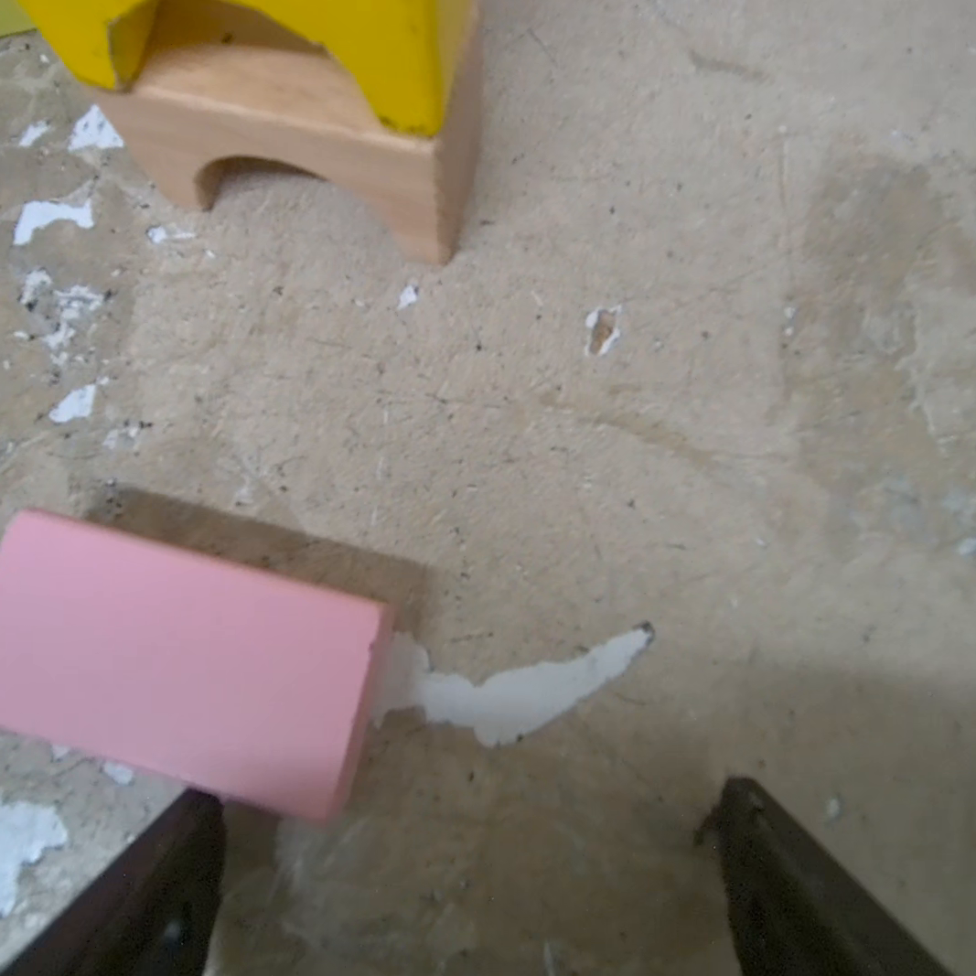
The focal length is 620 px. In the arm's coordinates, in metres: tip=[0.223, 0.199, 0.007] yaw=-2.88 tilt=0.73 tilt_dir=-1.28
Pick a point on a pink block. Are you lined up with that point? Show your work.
Pink block: at (184, 664)
Spot straight below the gripper: (465, 810)
Gap right in the picture: about -0.040 m
Gap up in the picture: about 0.022 m
Picture right, in the arm's axes = (cos(yaw), sin(yaw)) = (cos(-2.88), sin(-2.88)) = (-0.966, -0.259)
Picture up, in the arm's axes = (-sin(yaw), cos(yaw)) = (0.259, -0.966)
Move = gap right * picture right + gap up * picture up = -0.040 * (-0.966, -0.259) + 0.022 * (0.259, -0.966) = (0.044, -0.011) m
Target = tip + move = (0.223, 0.199) + (0.044, -0.011) = (0.267, 0.188) m
Distance to move = sqrt(0.044^2 + (-0.011)^2) = 0.045 m
Lined up (within 0.02 m)? 0.045 >= 0.02, so no
